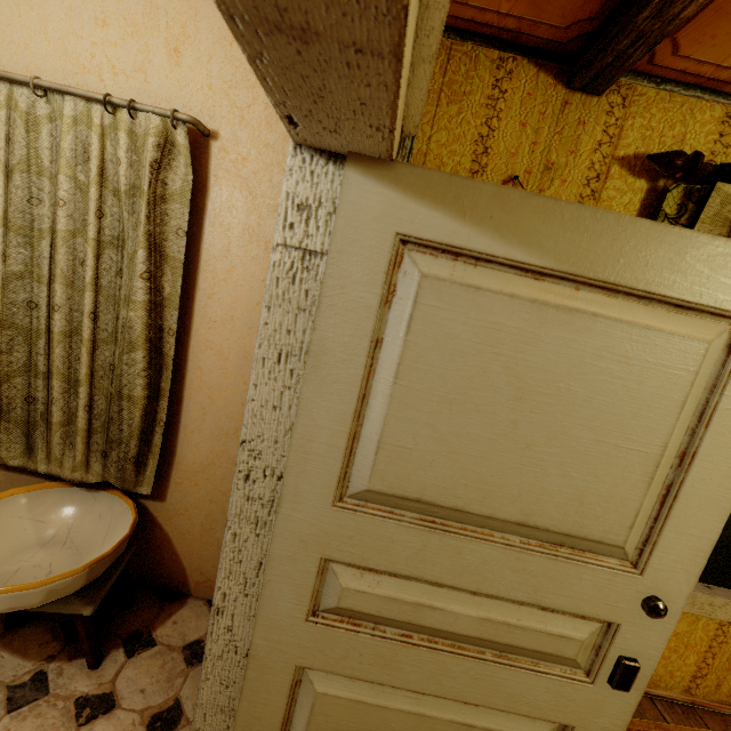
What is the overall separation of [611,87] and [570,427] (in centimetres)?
151

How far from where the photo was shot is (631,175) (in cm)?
155

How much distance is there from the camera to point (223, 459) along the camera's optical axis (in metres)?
1.87

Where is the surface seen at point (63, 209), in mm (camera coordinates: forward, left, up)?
(1551, 1282, 662)

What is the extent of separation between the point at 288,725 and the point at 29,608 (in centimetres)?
108

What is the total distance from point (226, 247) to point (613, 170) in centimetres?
171

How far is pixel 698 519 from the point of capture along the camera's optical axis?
0.92m

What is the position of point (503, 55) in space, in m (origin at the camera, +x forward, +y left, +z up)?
(1.48, -0.56, 1.26)

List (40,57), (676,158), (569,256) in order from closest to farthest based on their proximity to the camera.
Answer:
(569,256) → (676,158) → (40,57)

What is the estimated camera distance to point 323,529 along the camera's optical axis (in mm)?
961

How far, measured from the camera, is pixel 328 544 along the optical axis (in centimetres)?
97

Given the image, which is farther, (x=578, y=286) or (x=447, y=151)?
(x=447, y=151)

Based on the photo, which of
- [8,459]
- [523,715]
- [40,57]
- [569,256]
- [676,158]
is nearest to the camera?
[569,256]

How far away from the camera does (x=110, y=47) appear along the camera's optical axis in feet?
4.99

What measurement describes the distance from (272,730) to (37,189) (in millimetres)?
2224

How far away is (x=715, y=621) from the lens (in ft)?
6.44

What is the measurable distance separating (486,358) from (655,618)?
825 millimetres

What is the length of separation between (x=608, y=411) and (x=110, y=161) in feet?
6.57

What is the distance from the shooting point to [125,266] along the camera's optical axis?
1618 mm

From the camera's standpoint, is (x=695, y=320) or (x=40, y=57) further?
(x=40, y=57)

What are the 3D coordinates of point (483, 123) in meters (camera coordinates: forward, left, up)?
(1.53, -0.49, 1.01)

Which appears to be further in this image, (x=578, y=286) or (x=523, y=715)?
(x=523, y=715)

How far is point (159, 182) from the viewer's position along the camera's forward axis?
1.47m
